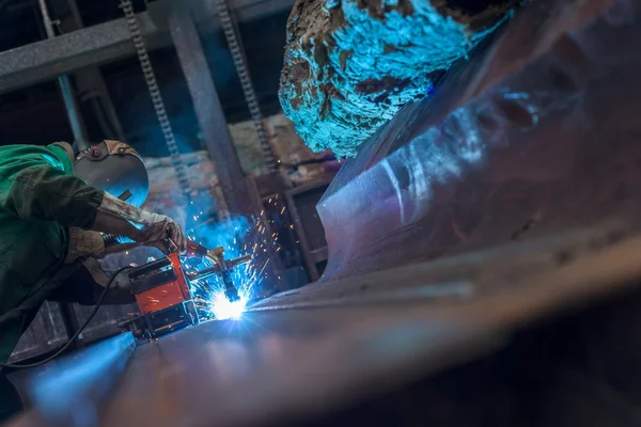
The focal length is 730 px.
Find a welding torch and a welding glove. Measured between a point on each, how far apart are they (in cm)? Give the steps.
Welding torch: pixel (217, 266), depth ≈ 268.3 cm
Welding glove: pixel (137, 223), depth ≈ 252.5 cm
Gap in the image plane ≈ 29.9 cm
Depth gap = 268.3 - 252.5 = 15.8 cm
Distance = √(gap in the image plane² + depth gap²) = √(29.9² + 15.8²) = 33.8 cm
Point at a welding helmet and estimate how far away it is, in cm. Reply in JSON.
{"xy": [114, 171], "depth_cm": 279.8}
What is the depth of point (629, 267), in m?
1.20
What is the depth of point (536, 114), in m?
1.49
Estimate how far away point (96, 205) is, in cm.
237.7
